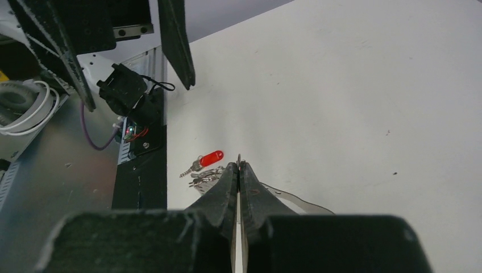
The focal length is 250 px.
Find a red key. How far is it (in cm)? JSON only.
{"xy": [215, 156], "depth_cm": 47.9}
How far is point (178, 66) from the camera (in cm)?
19.9
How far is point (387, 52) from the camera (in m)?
0.491
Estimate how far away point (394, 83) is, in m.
0.449
